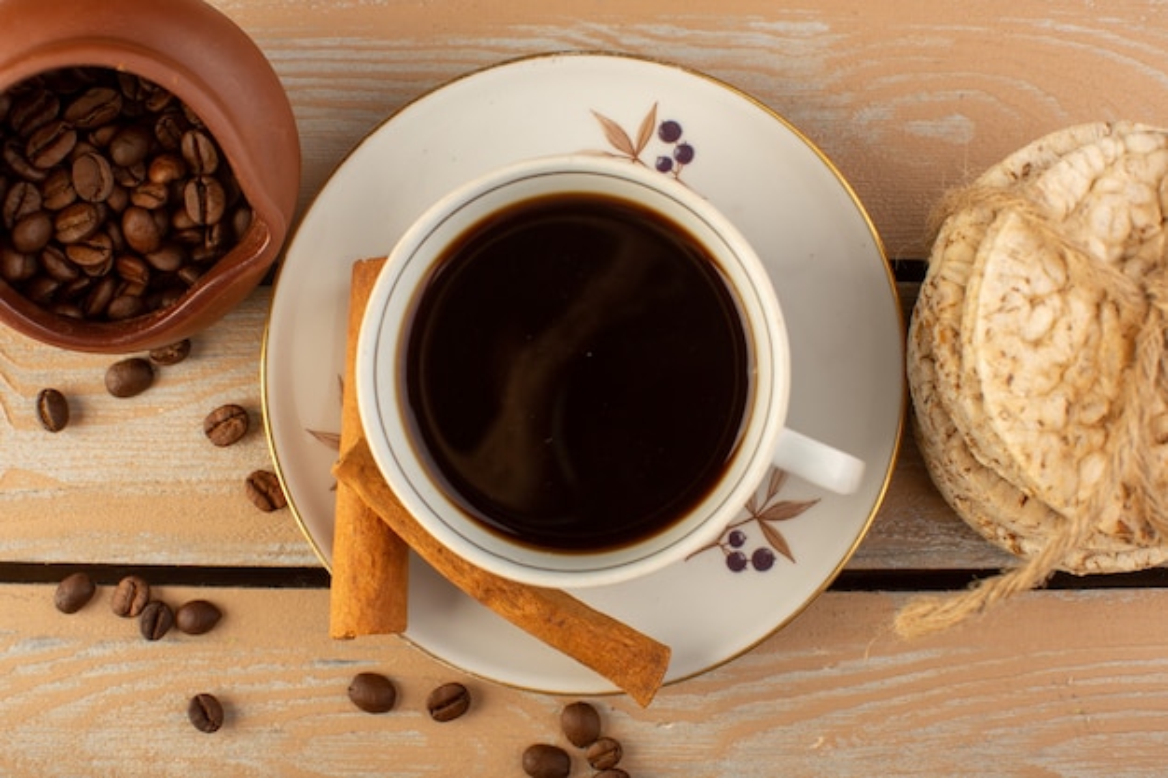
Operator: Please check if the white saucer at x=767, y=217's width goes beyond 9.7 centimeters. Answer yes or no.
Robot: yes
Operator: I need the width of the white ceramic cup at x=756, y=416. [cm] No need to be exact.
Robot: It measures about 9 centimeters.
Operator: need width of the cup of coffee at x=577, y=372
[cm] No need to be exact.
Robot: Around 9 centimeters, I'd say.
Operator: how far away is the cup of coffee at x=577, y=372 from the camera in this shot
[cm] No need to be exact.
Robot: Roughly 36 centimeters from the viewpoint.
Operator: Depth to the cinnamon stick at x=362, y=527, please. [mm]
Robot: Approximately 358 millimeters.
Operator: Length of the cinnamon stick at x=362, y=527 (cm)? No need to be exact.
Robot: around 8 centimeters
